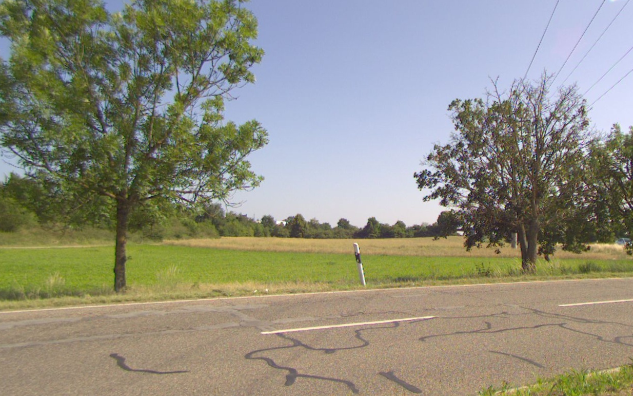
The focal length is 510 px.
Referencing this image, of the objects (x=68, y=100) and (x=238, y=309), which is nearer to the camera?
(x=238, y=309)

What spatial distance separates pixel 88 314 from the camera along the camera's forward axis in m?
7.93

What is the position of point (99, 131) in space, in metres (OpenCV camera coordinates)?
(-4.85, -1.43, 11.92)

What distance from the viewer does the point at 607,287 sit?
11.4 meters

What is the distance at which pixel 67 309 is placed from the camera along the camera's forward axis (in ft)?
27.7

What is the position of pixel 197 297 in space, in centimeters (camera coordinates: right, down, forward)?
(-221, 179, 957)

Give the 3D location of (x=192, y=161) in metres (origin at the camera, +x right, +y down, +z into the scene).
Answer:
(-2.84, -0.80, 12.05)

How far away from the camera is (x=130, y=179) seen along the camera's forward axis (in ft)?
36.2

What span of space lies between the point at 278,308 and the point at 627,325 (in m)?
5.42

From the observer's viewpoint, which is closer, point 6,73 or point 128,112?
point 6,73

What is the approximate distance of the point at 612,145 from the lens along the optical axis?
18.6 m

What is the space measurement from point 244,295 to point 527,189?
11.9 metres

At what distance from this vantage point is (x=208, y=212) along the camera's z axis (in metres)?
12.7

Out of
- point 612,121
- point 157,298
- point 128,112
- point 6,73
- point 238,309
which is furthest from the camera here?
point 612,121

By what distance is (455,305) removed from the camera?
8.76 metres

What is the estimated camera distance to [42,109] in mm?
9859

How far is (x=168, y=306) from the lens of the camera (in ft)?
28.3

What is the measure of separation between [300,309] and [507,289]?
5.30 m

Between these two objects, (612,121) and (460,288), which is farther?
(612,121)

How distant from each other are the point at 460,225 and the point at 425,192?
2.57m

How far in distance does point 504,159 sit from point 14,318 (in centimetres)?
1603

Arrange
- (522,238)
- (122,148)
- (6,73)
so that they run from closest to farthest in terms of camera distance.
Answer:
(6,73) → (122,148) → (522,238)

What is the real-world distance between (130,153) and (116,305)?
232 inches
